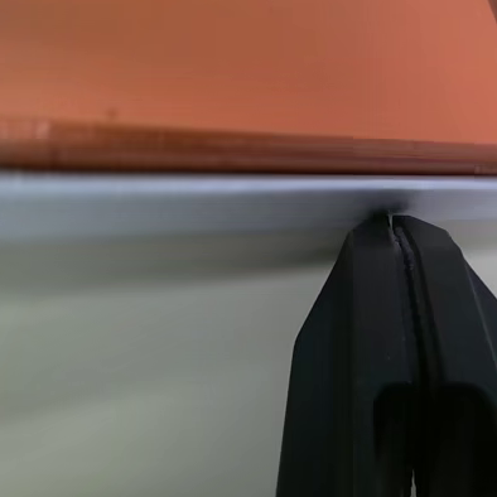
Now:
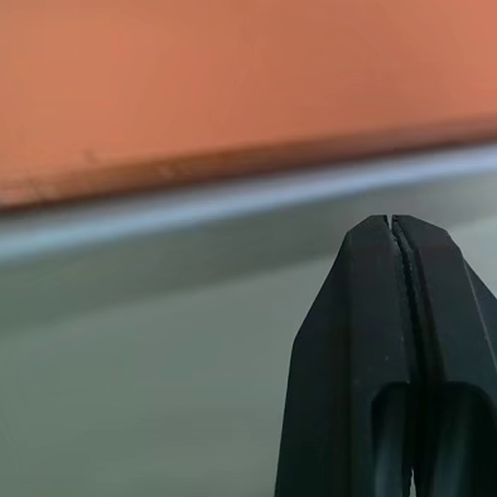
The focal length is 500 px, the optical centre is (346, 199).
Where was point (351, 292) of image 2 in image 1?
on the gripper
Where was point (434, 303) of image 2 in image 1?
on the gripper
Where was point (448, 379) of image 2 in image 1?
on the gripper
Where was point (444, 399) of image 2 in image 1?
on the gripper
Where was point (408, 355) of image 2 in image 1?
on the gripper
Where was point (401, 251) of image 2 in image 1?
on the gripper
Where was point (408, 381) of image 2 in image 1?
on the gripper
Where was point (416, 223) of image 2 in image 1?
on the gripper
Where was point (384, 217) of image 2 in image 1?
on the gripper
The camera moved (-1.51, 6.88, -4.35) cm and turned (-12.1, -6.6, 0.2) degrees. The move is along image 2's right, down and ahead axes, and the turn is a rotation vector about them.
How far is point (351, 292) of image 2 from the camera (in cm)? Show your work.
In image 1: it moves with the camera, so can't triangulate
Depth by eye ≈ 6.9 cm
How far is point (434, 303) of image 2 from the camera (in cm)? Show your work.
In image 1: it moves with the camera, so can't triangulate
Depth by eye ≈ 6.7 cm
